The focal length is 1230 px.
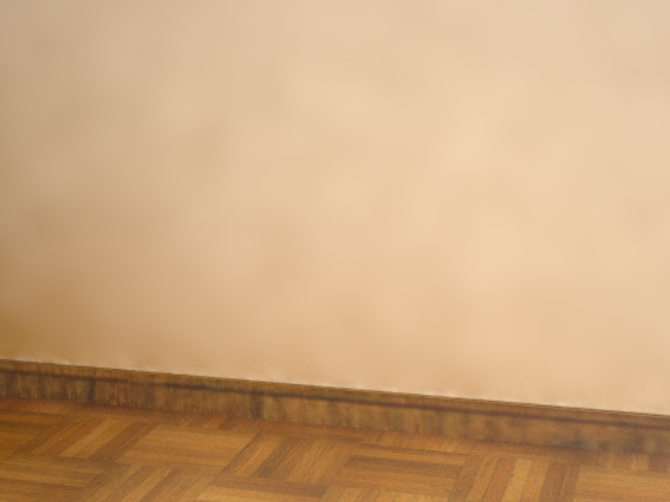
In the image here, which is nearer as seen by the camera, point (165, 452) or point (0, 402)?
point (165, 452)

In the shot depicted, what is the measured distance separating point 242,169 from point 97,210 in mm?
413

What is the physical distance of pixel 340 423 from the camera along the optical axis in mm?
3079

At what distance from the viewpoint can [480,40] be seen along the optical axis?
280 centimetres

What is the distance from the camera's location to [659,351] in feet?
9.30

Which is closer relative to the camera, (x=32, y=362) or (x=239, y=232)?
(x=239, y=232)

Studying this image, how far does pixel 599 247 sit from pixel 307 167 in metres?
0.72

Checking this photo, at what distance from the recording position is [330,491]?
106 inches

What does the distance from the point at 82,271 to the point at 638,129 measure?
4.76 ft

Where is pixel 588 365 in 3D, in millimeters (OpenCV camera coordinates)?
(594, 266, 2884)

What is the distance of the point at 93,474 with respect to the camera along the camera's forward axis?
9.13 ft

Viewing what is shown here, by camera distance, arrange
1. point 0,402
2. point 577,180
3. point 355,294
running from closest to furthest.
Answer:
point 577,180 < point 355,294 < point 0,402

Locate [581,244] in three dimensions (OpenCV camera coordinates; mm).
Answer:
(569, -15, 2830)

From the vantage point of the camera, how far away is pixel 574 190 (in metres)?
2.81

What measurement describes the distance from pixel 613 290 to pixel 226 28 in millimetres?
1110

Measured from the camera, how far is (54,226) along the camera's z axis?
319cm

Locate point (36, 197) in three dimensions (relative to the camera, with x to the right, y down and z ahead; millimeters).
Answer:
(-778, -140, 3187)

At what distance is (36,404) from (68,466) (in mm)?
466

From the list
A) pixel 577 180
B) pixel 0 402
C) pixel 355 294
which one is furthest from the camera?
pixel 0 402

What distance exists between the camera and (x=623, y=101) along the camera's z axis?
274 cm

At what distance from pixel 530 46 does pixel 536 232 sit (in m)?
0.43

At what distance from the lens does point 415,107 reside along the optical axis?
2.87 metres

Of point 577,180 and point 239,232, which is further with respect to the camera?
point 239,232
